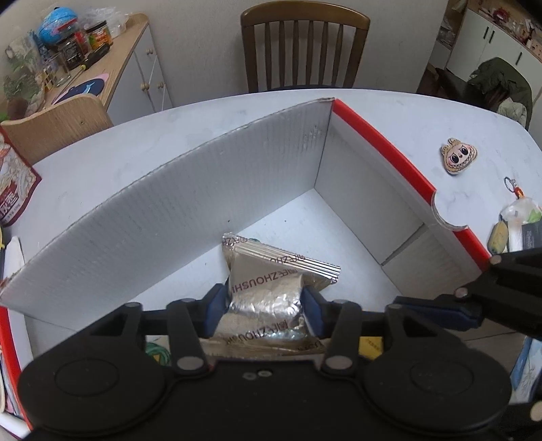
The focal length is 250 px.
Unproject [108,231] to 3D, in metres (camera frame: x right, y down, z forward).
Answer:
(-0.095, 0.000, 0.132)

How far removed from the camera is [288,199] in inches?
9.45

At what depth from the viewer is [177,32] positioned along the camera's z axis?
2.126ft

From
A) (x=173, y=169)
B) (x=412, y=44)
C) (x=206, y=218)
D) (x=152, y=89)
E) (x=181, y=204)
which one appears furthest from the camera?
(x=412, y=44)

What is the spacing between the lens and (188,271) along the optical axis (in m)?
0.214

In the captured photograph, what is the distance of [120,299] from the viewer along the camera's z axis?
0.188 metres

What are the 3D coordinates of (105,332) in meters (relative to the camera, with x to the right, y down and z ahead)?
(-0.058, 0.036, 0.073)

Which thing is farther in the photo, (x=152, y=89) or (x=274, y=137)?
(x=152, y=89)

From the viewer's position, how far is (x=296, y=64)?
0.806 metres

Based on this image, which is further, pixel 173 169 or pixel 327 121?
pixel 327 121

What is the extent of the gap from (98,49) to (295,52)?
2.222ft

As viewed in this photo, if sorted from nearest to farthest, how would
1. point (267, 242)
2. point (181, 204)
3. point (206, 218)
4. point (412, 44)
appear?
point (181, 204) → point (206, 218) → point (267, 242) → point (412, 44)

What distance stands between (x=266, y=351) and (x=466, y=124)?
0.506m

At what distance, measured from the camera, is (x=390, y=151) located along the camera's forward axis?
13.8 centimetres

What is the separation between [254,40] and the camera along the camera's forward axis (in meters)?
0.656

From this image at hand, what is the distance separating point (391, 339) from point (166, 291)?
188 mm

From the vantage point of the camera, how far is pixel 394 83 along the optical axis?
104.1 cm

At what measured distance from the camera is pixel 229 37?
2.384 ft

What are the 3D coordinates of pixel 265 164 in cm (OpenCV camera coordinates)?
(-0.1, -4.8, 17.7)

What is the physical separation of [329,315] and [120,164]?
30.0cm

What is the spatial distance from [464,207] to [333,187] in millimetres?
196

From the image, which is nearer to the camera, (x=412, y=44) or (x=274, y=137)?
(x=274, y=137)

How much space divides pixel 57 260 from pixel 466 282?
0.260 metres
